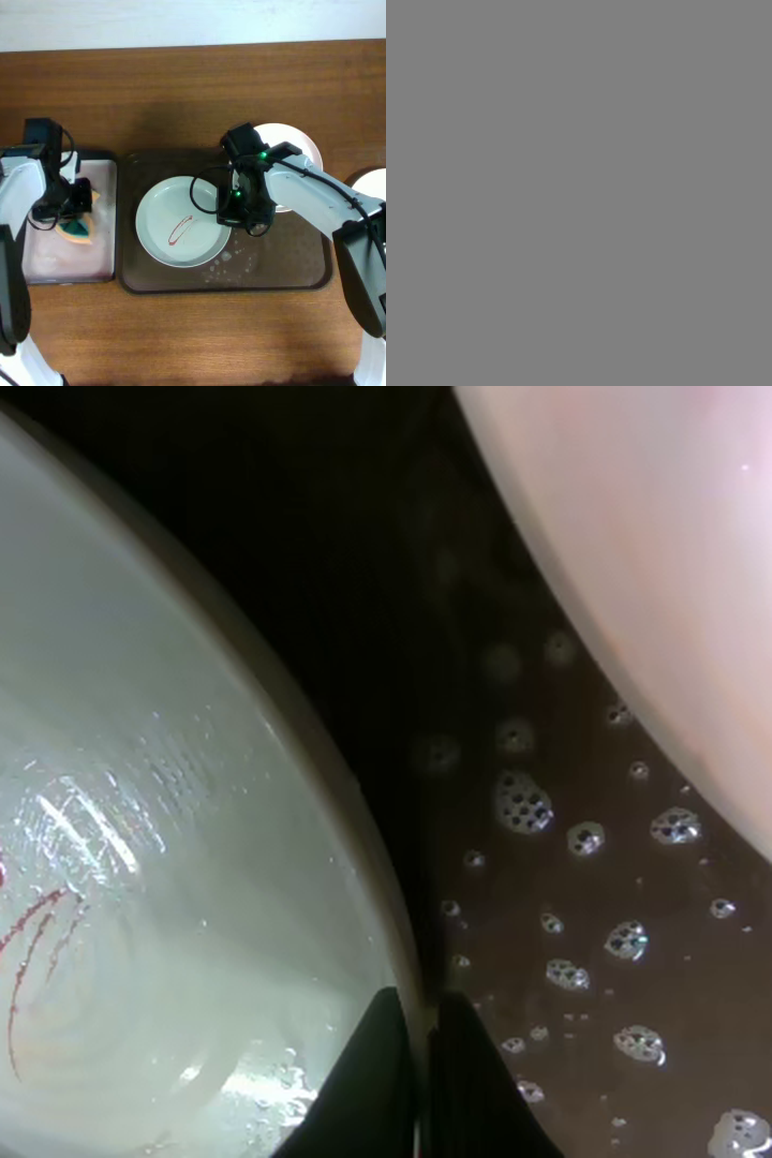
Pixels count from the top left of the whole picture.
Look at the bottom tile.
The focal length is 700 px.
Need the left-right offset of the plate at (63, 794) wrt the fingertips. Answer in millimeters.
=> Roughly 53 mm left.
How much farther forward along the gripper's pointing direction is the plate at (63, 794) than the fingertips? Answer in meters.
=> Something like 0.020 m.
